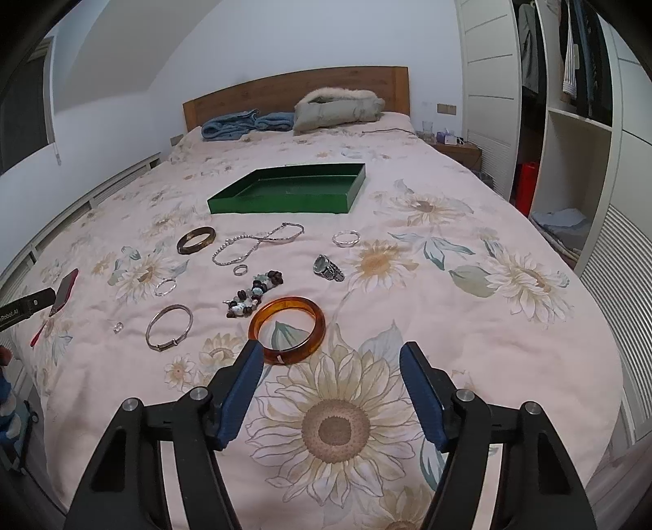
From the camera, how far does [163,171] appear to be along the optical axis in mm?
1182

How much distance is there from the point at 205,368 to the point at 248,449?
0.09 metres

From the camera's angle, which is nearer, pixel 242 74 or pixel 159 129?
pixel 242 74

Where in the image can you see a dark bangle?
(196, 239)

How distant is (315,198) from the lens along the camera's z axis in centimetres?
40.7

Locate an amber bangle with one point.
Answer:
(287,329)

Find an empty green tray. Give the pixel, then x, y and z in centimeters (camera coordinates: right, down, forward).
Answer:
[285,202], at (-8.1, -13.3, 42.4)

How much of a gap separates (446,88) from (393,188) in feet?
5.88

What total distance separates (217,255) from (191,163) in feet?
3.97

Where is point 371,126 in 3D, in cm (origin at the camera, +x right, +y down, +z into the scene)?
(22.6, -87.1, 124.8)

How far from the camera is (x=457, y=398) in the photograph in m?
0.07

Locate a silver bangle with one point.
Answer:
[169,328]

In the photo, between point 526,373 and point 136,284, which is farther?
point 136,284

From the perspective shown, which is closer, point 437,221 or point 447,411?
point 447,411

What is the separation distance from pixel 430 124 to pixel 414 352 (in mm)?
1986

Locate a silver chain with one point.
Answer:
[257, 243]

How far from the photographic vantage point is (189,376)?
198 mm

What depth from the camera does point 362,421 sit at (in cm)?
16.4

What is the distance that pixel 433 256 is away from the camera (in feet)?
0.96

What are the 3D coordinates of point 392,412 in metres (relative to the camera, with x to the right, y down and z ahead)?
(0.046, 0.102, 0.167)

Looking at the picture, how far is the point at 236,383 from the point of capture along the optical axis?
7.7cm

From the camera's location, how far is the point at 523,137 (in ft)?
3.12

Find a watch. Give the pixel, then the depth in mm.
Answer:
(328, 268), 301 mm
